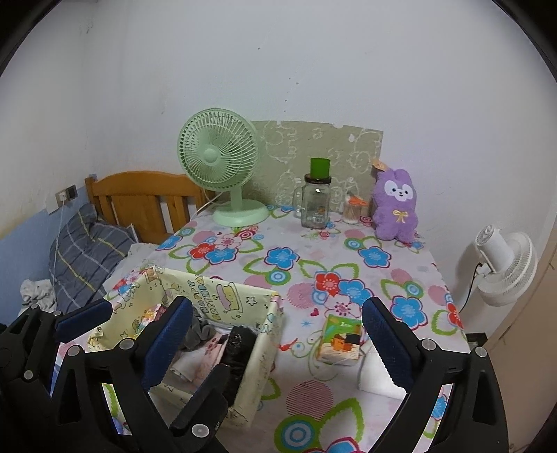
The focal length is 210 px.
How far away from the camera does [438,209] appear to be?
57.7 centimetres

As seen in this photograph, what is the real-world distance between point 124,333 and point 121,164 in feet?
3.165

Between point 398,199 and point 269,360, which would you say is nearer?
point 269,360

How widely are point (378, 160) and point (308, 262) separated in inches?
15.57

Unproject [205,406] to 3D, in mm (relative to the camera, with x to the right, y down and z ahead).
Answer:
(-31, 73, 69)

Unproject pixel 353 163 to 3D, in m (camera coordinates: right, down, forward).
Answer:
(0.235, -0.232, 0.600)

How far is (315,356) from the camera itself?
26.4 centimetres

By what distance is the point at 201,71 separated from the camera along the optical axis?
54.3 centimetres

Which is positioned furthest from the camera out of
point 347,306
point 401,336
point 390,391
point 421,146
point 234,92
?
point 234,92

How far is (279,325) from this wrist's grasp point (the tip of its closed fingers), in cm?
14.5

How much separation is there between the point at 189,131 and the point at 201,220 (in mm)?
281

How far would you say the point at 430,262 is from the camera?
43.8cm

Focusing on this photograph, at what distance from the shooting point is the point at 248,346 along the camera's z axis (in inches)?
9.22

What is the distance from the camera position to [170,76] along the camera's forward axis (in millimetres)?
564

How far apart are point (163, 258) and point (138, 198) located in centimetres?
58.9

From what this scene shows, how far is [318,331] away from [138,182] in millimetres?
930

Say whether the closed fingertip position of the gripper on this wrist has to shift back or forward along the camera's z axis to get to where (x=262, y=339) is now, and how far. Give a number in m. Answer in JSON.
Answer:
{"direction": "forward", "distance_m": 0.060}

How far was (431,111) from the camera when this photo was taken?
438mm

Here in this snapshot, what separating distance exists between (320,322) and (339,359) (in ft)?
0.268

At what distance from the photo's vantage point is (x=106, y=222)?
91.0 centimetres

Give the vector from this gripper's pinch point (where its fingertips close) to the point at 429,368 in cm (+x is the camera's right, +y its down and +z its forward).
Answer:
(5.2, 0.8, -7.9)

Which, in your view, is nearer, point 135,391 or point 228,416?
point 135,391

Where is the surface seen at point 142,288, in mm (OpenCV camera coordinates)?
(-189, 69, 254)

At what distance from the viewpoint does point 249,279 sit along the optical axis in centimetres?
40.9

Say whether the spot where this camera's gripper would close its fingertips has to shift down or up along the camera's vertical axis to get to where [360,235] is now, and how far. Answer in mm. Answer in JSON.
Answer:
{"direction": "up", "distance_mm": 47}

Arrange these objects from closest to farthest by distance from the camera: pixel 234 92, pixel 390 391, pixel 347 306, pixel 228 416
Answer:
pixel 228 416
pixel 390 391
pixel 347 306
pixel 234 92

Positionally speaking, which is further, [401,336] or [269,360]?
[269,360]
